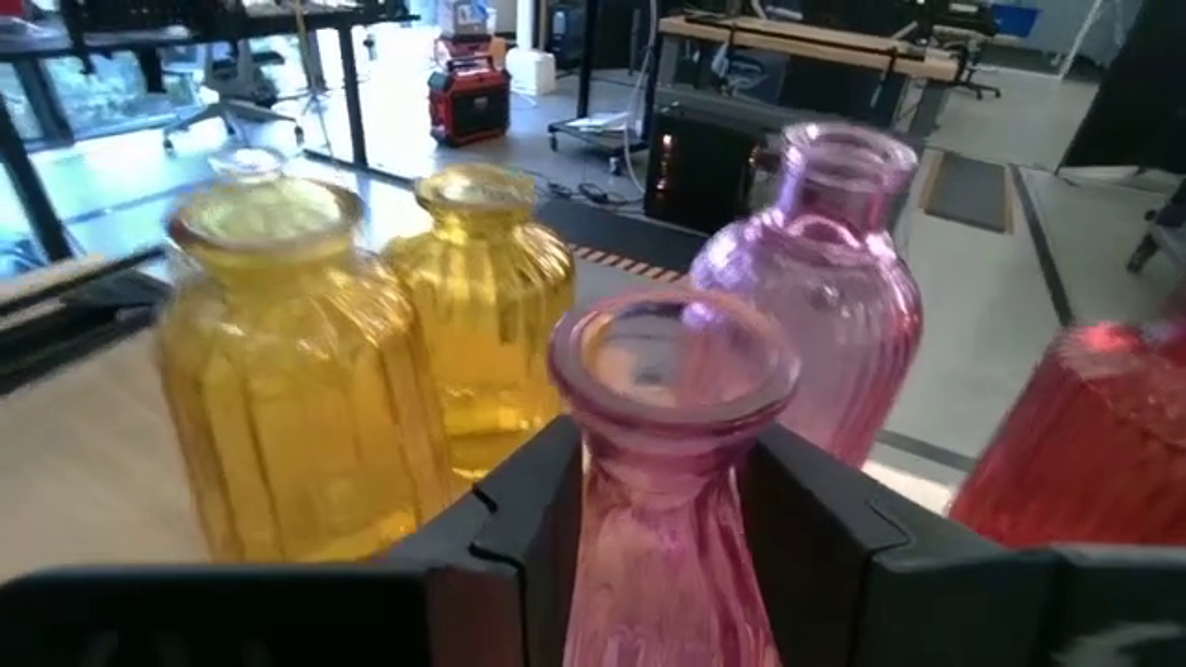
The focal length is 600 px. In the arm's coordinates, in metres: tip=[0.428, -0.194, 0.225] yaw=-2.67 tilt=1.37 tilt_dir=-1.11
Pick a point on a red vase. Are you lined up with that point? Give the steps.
Red vase: pixel (1096, 445)
Where the gripper would land if lowered vertically: (664, 436)
Gap right in the picture ~ 0.103 m
Gap up in the picture ~ 0.019 m
Picture right, in the arm's axes = (cos(yaw), sin(yaw)) = (cos(-2.67), sin(-2.67)) = (-0.891, -0.454)
Picture up, in the arm's axes = (-sin(yaw), cos(yaw)) = (0.454, -0.891)
Move = gap right * picture right + gap up * picture up = 0.103 * (-0.891, -0.454) + 0.019 * (0.454, -0.891) = (-0.083, -0.064) m
New position = tip + move = (0.428, -0.194) + (-0.083, -0.064) = (0.345, -0.258) m
Length of the move = sqrt((-0.083)**2 + (-0.064)**2) = 0.105 m
Lined up (within 0.02 m)? 0.105 >= 0.02, so no
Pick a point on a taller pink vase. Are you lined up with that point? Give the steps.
Taller pink vase: pixel (844, 278)
Where the gripper would land if lowered vertically: (664, 436)
Gap right in the picture ~ 0.044 m
Gap up in the picture ~ 0.039 m
Picture right, in the arm's axes = (cos(yaw), sin(yaw)) = (cos(-2.67), sin(-2.67)) = (-0.891, -0.454)
Picture up, in the arm's axes = (-sin(yaw), cos(yaw)) = (0.454, -0.891)
Move = gap right * picture right + gap up * picture up = 0.044 * (-0.891, -0.454) + 0.039 * (0.454, -0.891) = (-0.021, -0.055) m
New position = tip + move = (0.428, -0.194) + (-0.021, -0.055) = (0.407, -0.249) m
Length of the move = sqrt((-0.021)**2 + (-0.055)**2) = 0.059 m
Lined up (within 0.02 m)? 0.059 >= 0.02, so no
